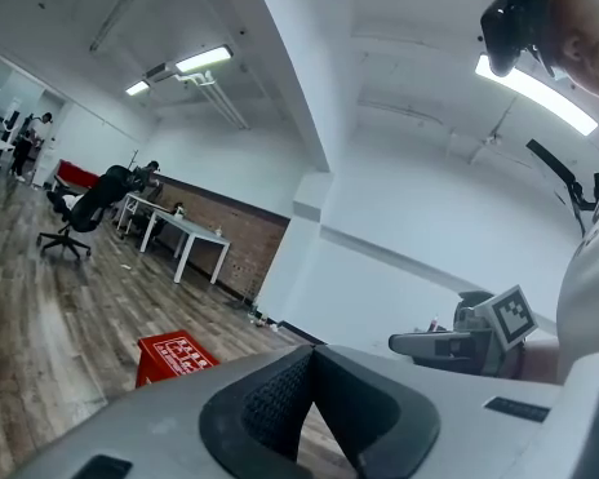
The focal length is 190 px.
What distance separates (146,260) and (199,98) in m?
3.367

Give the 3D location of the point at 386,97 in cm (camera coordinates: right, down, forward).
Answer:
(110.1, -186.7, 212.1)

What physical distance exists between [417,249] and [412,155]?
51.41 inches

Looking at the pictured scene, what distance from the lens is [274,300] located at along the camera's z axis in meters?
2.447

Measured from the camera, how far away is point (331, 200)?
2.511m

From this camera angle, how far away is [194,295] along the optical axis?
7.398ft

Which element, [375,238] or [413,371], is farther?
[375,238]

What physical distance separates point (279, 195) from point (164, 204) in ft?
9.553

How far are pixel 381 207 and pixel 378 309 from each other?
127.5 centimetres

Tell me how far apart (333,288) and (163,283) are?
7.023 feet

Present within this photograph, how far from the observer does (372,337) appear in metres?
2.137

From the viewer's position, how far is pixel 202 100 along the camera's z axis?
3.452 metres

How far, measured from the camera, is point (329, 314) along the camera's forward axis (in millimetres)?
2363

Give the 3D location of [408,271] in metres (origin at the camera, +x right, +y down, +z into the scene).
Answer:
(1.334, 0.386, 2.179)

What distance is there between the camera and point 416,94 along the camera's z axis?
186.5 centimetres

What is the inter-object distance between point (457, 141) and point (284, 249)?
2717mm

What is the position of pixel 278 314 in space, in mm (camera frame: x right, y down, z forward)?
(-278, 956, 2394)

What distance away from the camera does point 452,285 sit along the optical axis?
1.962 metres

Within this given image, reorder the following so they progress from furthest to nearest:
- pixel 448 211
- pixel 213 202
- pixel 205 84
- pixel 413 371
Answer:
pixel 213 202, pixel 205 84, pixel 448 211, pixel 413 371

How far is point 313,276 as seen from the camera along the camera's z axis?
2.534m

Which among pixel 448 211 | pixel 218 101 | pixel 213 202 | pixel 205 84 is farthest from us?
pixel 213 202

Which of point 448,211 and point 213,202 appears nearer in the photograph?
point 448,211
